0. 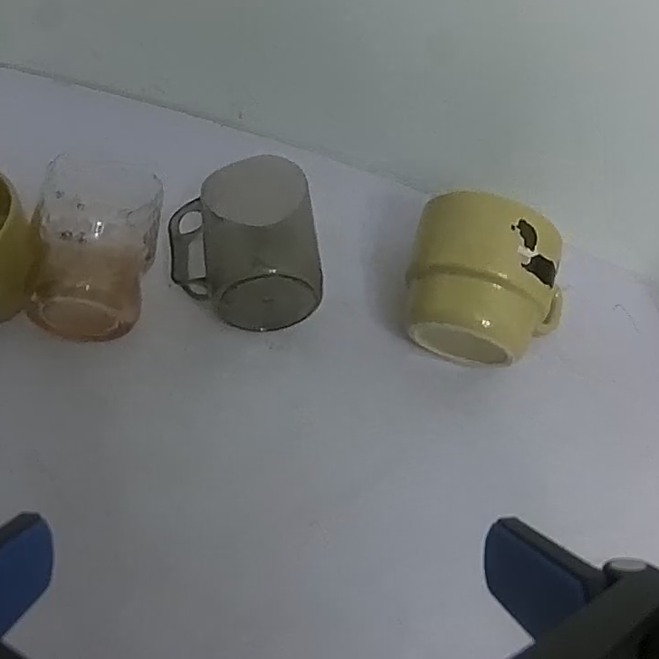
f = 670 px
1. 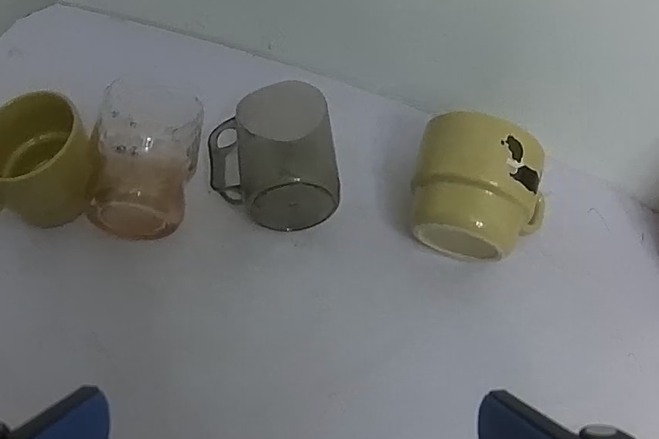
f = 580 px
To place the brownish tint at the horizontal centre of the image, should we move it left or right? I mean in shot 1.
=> right
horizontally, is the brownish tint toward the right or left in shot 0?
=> left
